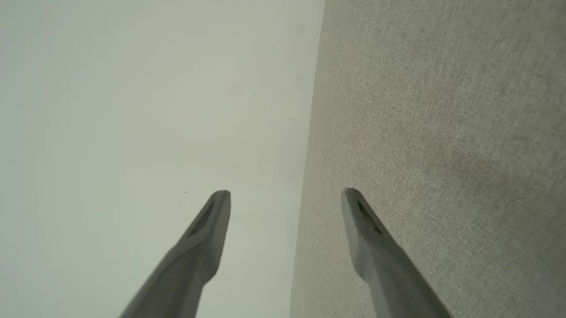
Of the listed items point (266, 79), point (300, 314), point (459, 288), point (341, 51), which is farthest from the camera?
point (266, 79)

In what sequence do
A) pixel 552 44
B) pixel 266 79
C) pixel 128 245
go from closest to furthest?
pixel 552 44 → pixel 266 79 → pixel 128 245

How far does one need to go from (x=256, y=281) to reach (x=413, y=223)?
796 mm

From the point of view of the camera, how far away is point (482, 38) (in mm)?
124

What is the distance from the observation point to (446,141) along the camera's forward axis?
14.4 cm

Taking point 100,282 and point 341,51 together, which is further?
point 100,282

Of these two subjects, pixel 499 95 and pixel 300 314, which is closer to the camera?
pixel 499 95

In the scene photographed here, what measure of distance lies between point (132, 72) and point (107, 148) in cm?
17.8

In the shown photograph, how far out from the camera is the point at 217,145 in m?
0.644

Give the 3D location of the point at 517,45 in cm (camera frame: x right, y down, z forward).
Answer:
(9.4, -4.6, 10.9)

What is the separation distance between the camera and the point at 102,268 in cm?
75.7

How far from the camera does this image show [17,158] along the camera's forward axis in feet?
1.962

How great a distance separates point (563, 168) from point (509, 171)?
20mm

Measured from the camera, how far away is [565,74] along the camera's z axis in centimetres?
9.3

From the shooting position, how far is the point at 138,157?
2.086ft

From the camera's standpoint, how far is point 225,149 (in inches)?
25.64

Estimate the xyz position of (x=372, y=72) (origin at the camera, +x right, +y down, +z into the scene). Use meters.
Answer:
(0.069, -0.066, 0.219)

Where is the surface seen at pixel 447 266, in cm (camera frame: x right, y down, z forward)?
(9.1, 5.9, 14.2)

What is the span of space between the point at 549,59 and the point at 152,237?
818 millimetres

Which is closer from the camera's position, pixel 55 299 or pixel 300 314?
pixel 300 314

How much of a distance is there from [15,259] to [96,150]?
39.7 centimetres

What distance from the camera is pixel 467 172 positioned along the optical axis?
132mm

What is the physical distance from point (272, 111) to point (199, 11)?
0.224m
